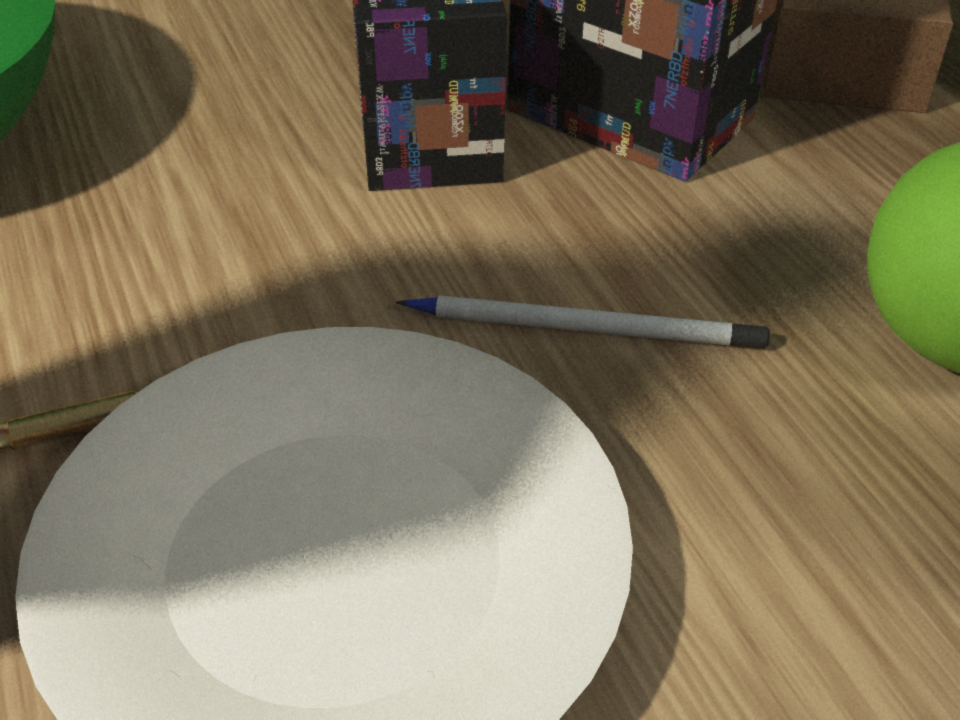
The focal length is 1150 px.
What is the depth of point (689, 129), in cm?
47.6
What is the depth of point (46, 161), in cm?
50.2
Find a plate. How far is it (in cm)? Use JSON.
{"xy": [327, 542], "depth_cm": 35.0}
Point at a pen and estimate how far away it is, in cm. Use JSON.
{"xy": [593, 321], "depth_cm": 41.9}
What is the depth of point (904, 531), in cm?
35.9
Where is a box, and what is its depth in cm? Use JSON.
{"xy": [432, 91], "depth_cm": 45.7}
